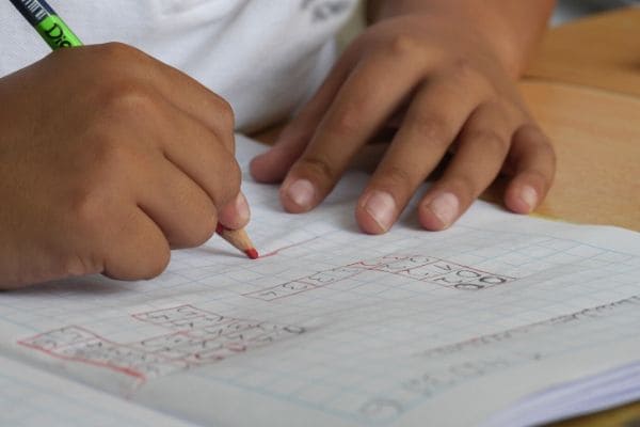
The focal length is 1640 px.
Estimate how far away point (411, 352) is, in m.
0.422
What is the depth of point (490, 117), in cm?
59.1
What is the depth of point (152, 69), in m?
0.493
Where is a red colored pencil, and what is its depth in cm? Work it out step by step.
Location: (238, 240)
Edge pixels: (218, 225), (259, 255)
Size in the image = sqrt((259 - 218)^2 + (255 - 225)^2) = 51 px
Actual size ≈ 1.6 cm
Depth = focal length * actual size / size in the image = 1640 * 1.6 / 51 = 51.5 cm
